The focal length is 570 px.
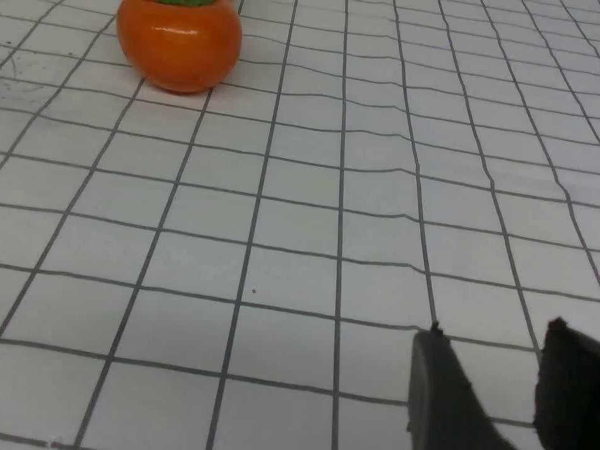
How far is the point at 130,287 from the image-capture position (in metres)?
0.260

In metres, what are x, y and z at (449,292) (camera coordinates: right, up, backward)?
(0.075, -0.034, -0.289)

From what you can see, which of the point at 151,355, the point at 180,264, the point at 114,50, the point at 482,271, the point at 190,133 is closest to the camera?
the point at 151,355

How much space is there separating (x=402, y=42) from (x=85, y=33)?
26.2 centimetres

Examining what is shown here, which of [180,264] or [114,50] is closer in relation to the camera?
[180,264]

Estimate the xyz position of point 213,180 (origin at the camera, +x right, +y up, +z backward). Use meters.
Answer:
(-0.050, 0.026, -0.326)

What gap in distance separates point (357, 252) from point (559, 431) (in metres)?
0.199

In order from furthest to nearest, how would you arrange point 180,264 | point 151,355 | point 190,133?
point 190,133, point 180,264, point 151,355

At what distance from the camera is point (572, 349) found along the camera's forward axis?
0.100 m

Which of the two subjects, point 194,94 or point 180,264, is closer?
point 180,264

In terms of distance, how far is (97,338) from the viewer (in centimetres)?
23.7

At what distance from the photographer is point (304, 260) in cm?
29.0

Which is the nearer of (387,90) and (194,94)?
(194,94)

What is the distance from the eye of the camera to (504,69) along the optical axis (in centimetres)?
48.8

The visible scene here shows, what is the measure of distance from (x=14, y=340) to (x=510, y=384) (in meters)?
0.211

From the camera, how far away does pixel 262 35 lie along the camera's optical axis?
47.4cm

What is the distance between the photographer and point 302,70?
43.9cm

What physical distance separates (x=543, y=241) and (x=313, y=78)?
20.3 centimetres

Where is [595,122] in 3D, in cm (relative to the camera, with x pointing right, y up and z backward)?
(22.3, 7.7, -44.2)

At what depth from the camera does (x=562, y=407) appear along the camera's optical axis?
3.98 inches

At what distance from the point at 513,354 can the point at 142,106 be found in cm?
26.5

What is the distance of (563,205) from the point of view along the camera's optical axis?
35.7 centimetres

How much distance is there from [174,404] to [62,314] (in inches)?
2.62
